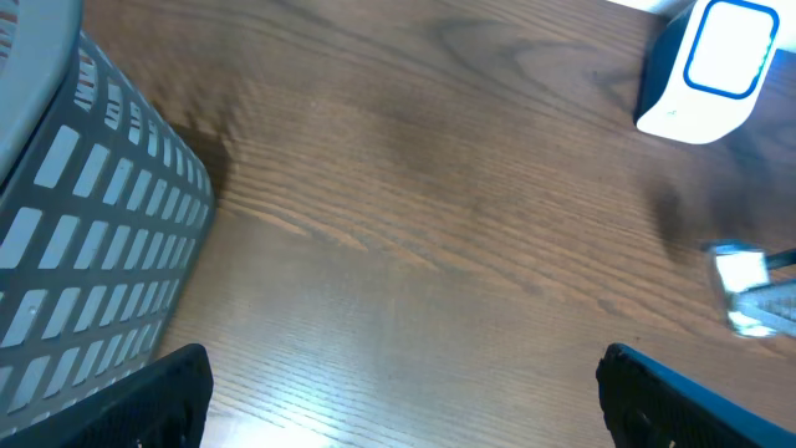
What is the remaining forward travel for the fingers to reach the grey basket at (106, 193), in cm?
12.1 centimeters.
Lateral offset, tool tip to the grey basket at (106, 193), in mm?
Left: 151 millimeters.
